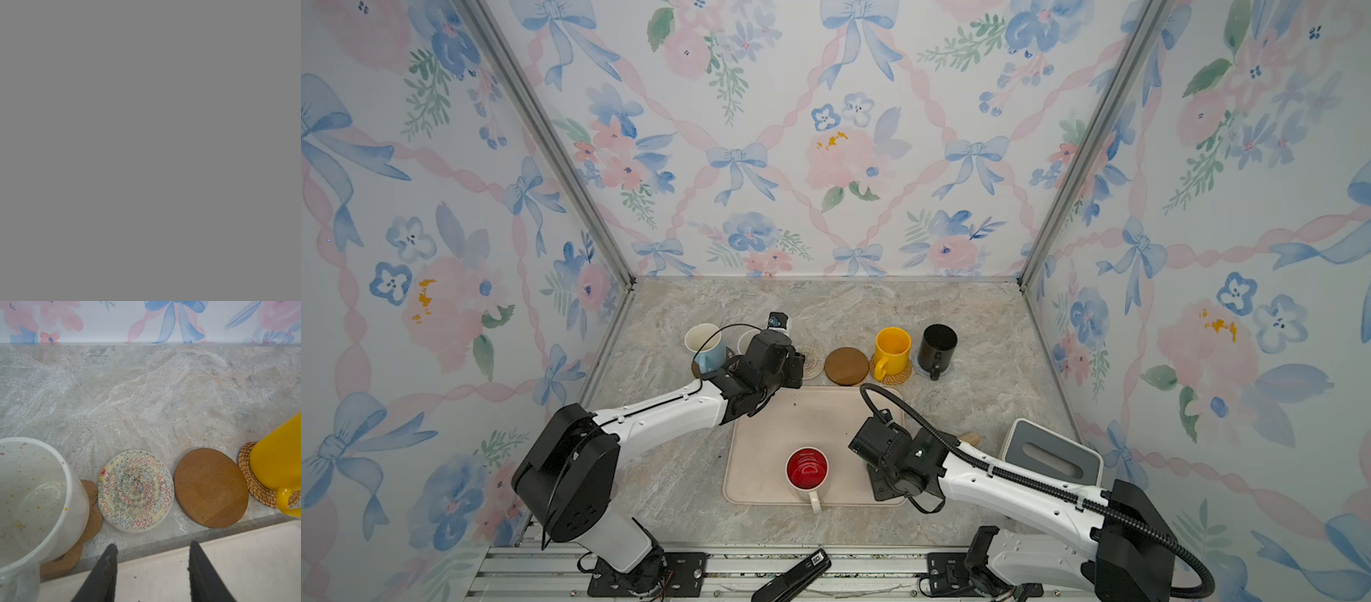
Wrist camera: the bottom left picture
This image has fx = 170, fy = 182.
Looking down from my wrist, is the bare cream woven coaster at <136, 491> off to my left? Yes or no?

yes

How far is it from the fingertips to the wooden disc coaster at <209, 487>?

around 169 mm

What is the remaining forward travel for the fingers to reach the bare cream woven coaster at <136, 491>?

around 122 mm

